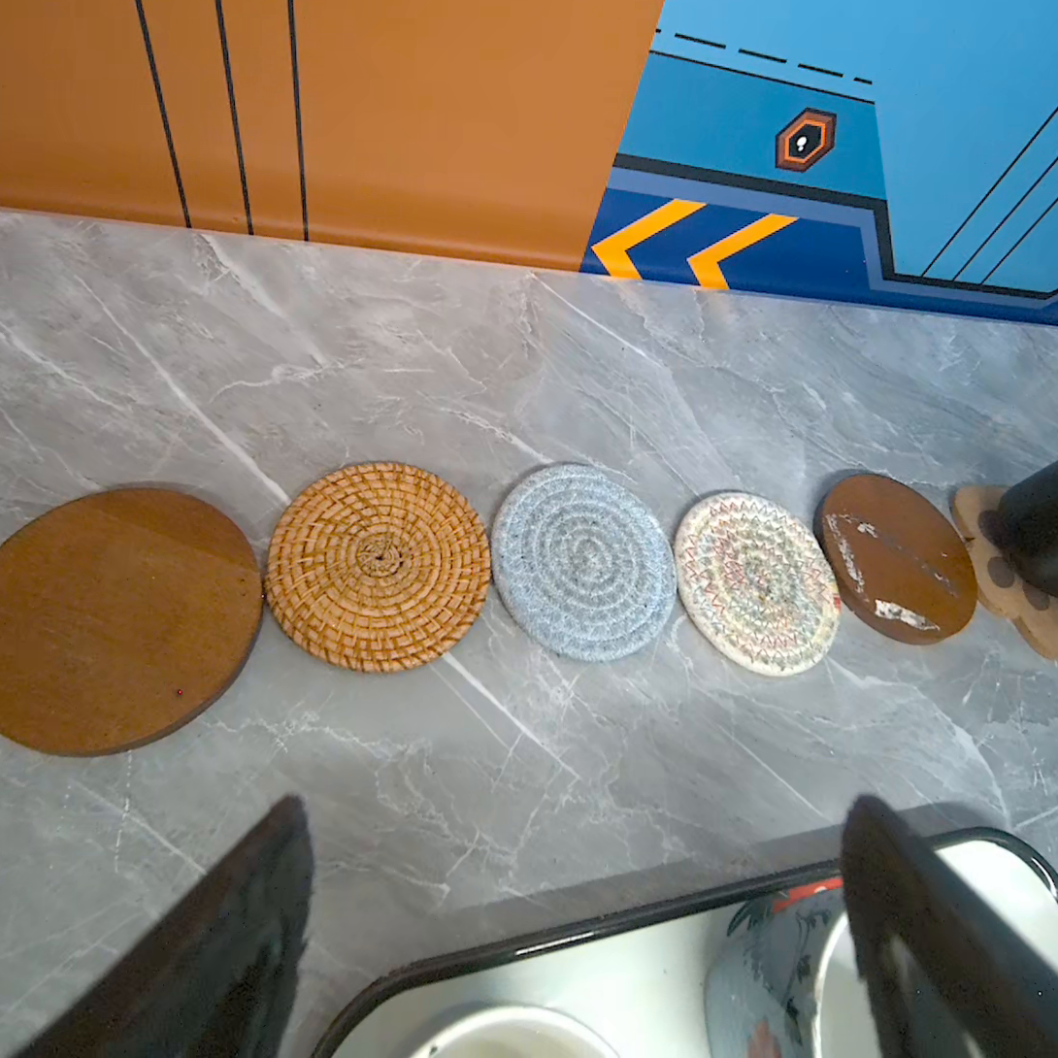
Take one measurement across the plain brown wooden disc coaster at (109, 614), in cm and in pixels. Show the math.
Actual span ≈ 10.9 cm
Edge pixels: (67, 504), (146, 741)
Span in pixels = √((146 - 67)² + (741 - 504)²) = 250 px
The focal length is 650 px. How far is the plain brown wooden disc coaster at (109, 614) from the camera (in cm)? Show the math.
Depth = focal length × actual span / span in pixels = 650 × 10.9 / 250 = 28.3 cm
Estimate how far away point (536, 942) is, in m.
0.251
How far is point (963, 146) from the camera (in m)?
0.497
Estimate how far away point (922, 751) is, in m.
0.359
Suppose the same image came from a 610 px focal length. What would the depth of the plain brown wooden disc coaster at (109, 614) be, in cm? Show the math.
Depth = focal length × actual span / span in pixels = 610 × 10.9 / 250 = 26.6 cm
